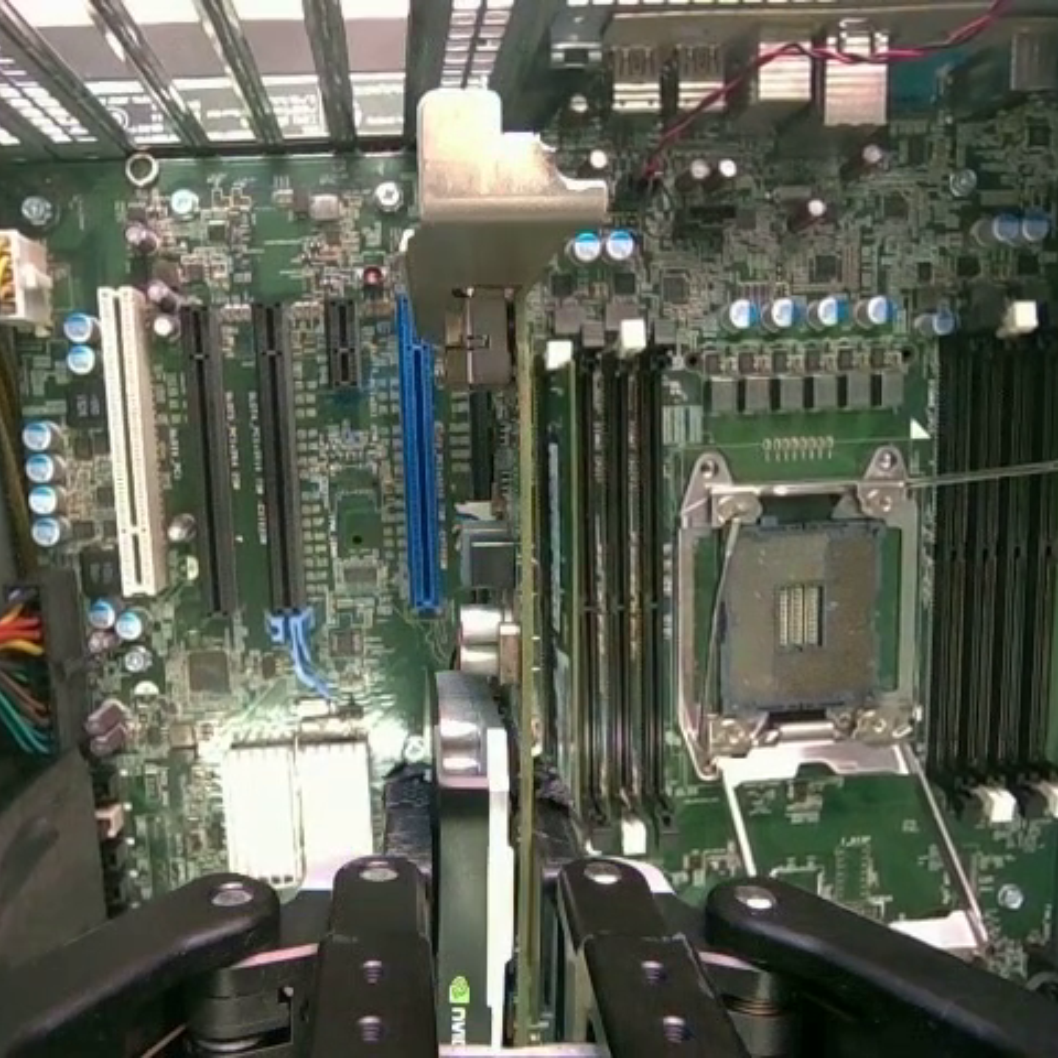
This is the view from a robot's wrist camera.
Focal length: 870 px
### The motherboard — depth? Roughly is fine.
~260 millimeters

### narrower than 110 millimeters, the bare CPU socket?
Yes

